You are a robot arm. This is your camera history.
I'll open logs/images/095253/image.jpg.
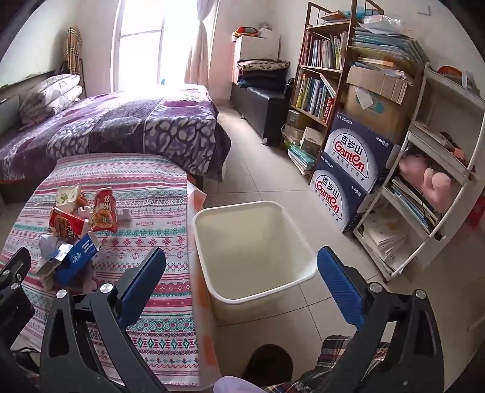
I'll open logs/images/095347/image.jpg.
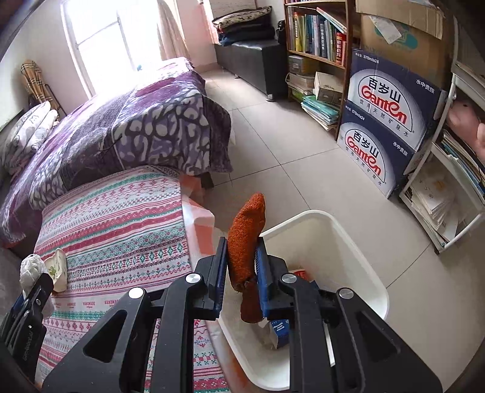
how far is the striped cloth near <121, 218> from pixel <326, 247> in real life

40.4 cm

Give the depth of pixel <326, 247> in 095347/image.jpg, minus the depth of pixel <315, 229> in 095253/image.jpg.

-48.6 cm

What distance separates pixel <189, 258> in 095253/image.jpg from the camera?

31.7 cm

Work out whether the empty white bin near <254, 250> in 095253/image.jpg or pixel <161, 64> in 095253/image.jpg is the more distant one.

Pixel <161, 64> in 095253/image.jpg

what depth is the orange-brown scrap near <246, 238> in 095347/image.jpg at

10.5 cm

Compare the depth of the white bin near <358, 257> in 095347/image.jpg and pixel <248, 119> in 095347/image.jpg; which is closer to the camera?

The white bin near <358, 257> in 095347/image.jpg

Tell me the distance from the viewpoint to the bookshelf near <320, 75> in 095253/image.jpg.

84.3 cm

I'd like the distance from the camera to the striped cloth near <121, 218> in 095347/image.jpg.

32.4 cm

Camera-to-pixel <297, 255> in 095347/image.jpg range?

36.4 cm

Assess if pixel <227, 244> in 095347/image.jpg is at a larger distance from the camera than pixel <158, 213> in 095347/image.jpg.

No

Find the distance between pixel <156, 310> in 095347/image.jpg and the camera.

6.0 cm

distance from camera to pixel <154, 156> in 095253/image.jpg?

59.2 cm

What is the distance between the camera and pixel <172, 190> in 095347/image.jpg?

37.9 cm

